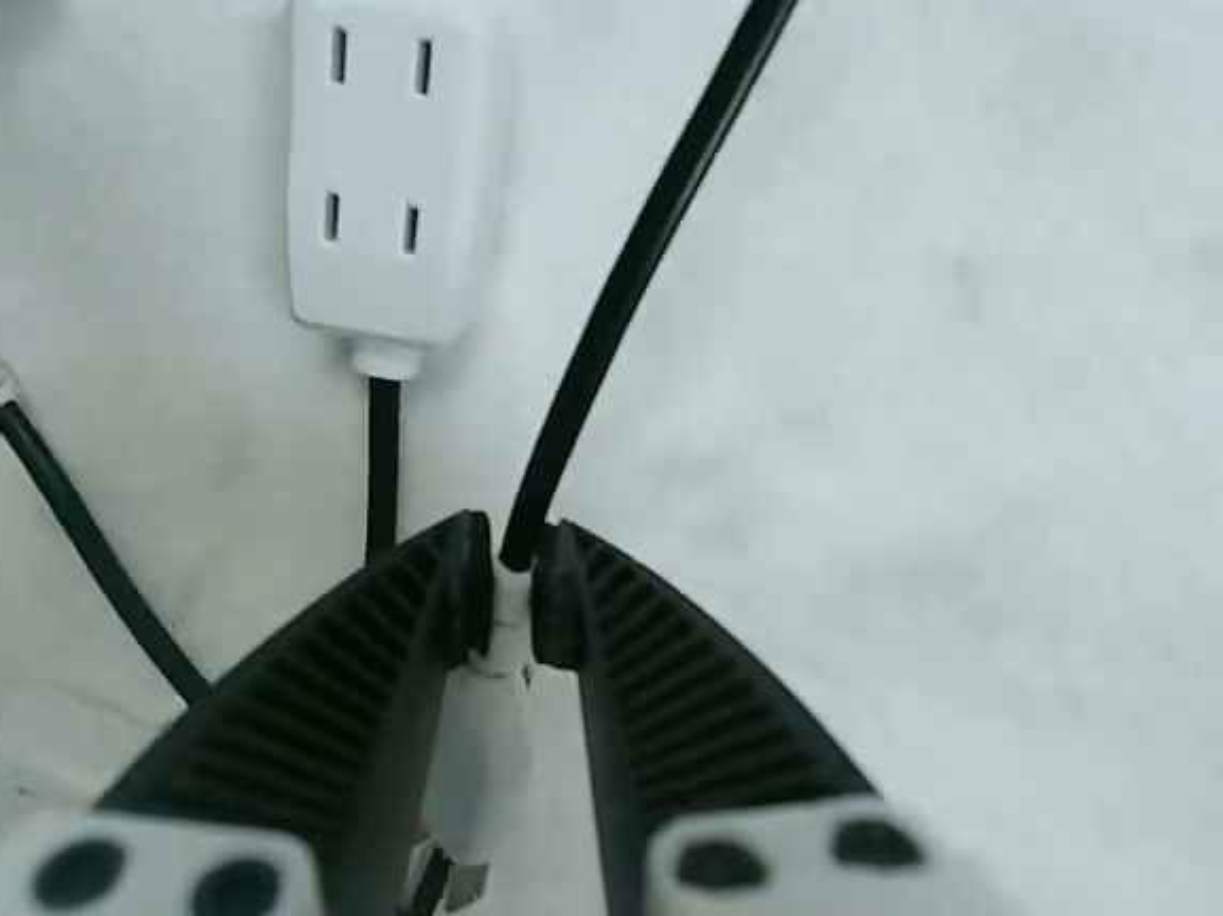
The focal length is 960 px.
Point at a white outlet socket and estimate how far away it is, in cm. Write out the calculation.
Position in the image: (388, 181)
Edges: (393, 380), (403, 9)
Span in pixels = sqrt((403 - 393)**2 + (380 - 9)**2) = 371 px
Real span ~ 5.9 cm
Distance from the camera = focal length * real span / span in pixels = 960 * 5.9 / 371 = 15.3 cm
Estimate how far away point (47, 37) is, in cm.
16.9
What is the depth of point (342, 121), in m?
0.15
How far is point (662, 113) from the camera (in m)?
0.15
